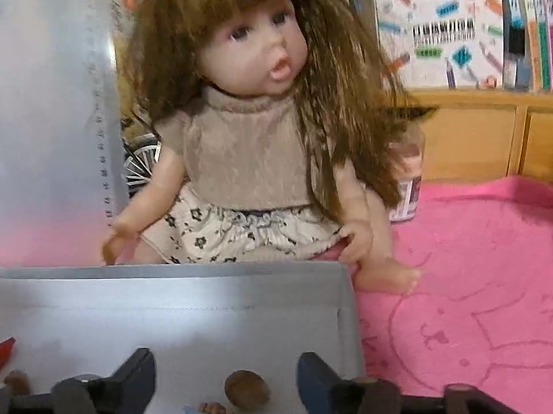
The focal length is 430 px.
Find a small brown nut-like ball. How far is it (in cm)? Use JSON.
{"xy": [246, 391], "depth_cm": 20.1}
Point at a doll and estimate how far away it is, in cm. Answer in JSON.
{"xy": [256, 75], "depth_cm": 23.1}
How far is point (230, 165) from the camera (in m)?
0.282
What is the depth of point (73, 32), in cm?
28.7
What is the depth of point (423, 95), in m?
0.308
